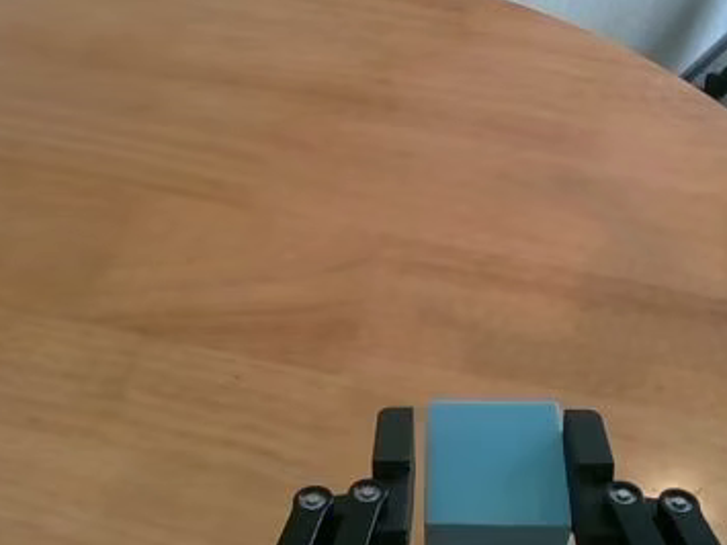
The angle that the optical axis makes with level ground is 47°.
